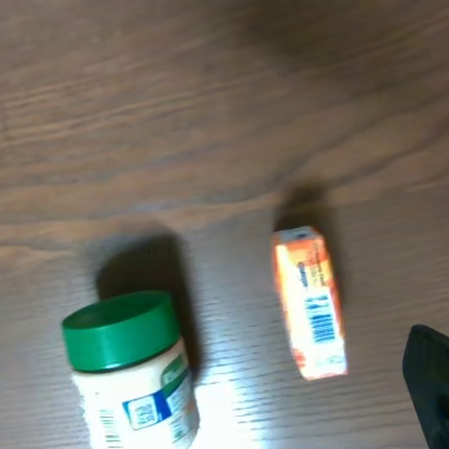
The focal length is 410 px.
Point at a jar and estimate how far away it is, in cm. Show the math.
Position in the image: (125, 347)
Endpoints: (79, 390), (187, 363)
Span in pixels = √((187 - 79)² + (390 - 363)²) = 111 px
Physical span ≈ 5.9 cm
Depth = focal length · physical span / span in pixels = 410 · 5.9 / 111 = 21.8 cm
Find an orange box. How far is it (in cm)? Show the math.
Position in the image: (302, 266)
Endpoints: (281, 309), (337, 296)
Span in pixels = √((337 - 281)² + (309 - 296)²) = 57 px
Physical span ≈ 2.9 cm
Depth = focal length · physical span / span in pixels = 410 · 2.9 / 57 = 20.9 cm
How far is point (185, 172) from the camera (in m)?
0.259
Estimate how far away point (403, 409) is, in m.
0.258
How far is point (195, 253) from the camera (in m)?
0.263
